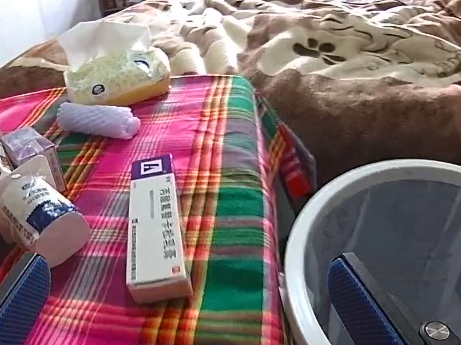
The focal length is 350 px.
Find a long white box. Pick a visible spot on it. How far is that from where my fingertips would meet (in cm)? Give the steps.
Where the fingertips would meet: at (187, 258), depth ≈ 12.9 cm
Long white box: at (157, 228), depth ≈ 22.9 cm
Ahead = object depth - fingertip depth = 22.9 - 12.9 = 10.0 cm
Right of the fingertips ≈ -1.9 cm
Down from the fingertips ≈ 0.8 cm
Straight-line distance = √(ahead² + right² + down²) = √(10.0² + (-1.9)² + 0.8²) = 10.2 cm
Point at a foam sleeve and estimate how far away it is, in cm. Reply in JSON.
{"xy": [96, 120], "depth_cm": 37.8}
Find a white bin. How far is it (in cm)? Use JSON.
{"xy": [433, 285], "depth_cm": 28.1}
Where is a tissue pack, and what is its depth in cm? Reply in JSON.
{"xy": [116, 71], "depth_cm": 44.5}
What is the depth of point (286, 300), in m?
0.19
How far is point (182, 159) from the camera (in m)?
0.34
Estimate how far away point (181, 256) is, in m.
0.21
